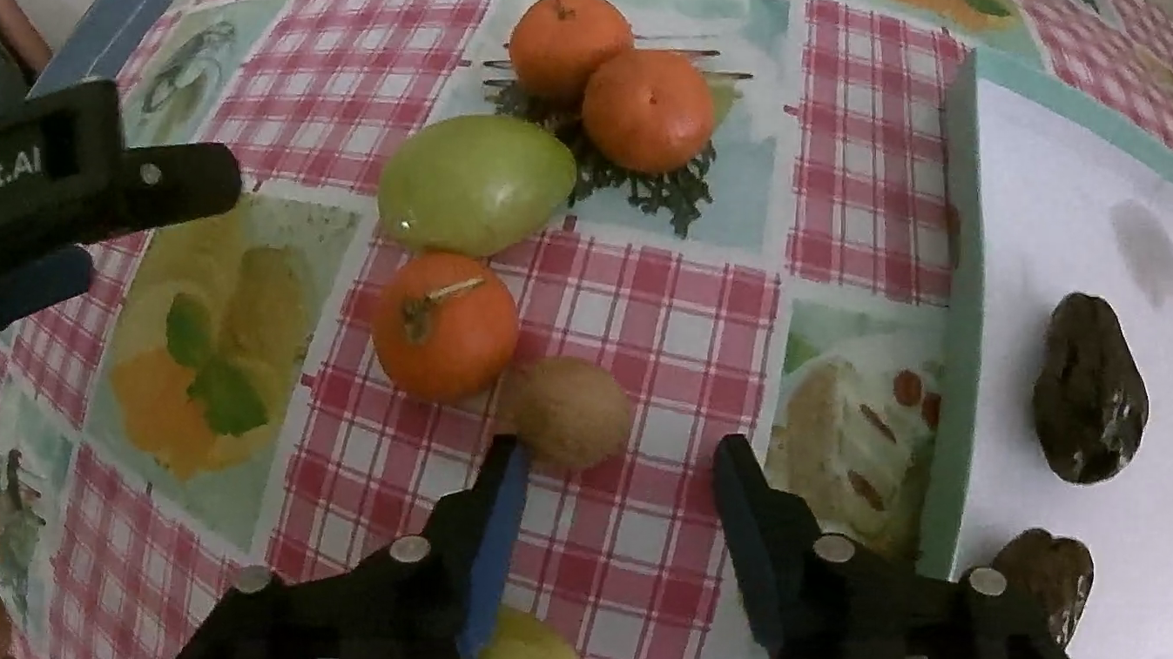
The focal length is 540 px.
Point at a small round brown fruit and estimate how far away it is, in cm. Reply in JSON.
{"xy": [571, 411], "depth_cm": 11.1}
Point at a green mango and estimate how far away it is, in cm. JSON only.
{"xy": [475, 183], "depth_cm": 12.1}
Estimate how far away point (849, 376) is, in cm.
13.0
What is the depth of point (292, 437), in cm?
13.1
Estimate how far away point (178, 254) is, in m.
0.155
